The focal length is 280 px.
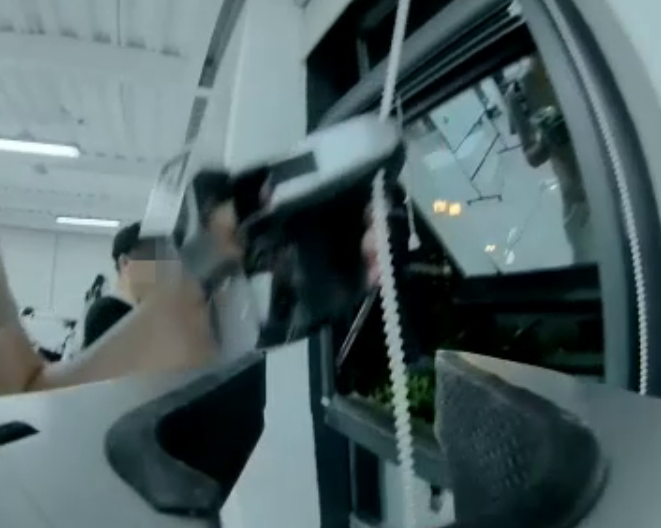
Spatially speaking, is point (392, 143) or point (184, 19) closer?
point (392, 143)

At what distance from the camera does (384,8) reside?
0.865 m

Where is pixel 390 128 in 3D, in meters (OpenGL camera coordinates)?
(0.033, 0.073, -0.141)

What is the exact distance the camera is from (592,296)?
722 millimetres

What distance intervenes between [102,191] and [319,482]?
5145 millimetres

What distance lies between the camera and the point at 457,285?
1.166 m

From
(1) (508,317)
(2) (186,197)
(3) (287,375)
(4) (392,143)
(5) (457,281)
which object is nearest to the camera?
(4) (392,143)

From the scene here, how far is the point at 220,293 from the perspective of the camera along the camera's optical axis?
0.622 feet

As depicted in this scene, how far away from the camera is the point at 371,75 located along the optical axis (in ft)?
1.969

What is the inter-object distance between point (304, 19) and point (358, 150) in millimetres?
1163

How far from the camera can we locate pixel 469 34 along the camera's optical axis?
1.244ft

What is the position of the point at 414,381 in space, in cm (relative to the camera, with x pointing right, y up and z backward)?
(29.0, -41.8, -96.4)

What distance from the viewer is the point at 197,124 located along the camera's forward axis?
6.886 feet

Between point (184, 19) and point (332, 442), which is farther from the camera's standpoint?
point (184, 19)

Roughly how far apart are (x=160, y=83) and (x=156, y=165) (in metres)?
1.878

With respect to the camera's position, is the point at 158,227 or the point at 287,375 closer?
the point at 158,227

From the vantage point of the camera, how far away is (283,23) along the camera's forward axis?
2.777 ft

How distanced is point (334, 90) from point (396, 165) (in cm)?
100.2

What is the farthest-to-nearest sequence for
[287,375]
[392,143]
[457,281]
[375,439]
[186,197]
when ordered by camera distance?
1. [457,281]
2. [287,375]
3. [375,439]
4. [186,197]
5. [392,143]

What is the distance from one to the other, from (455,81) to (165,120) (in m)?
2.659

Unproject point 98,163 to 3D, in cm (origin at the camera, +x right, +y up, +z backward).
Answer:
(-275.9, 107.7, -270.0)

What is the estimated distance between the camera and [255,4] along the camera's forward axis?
2.579 feet

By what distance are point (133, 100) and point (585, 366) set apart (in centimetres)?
309.1
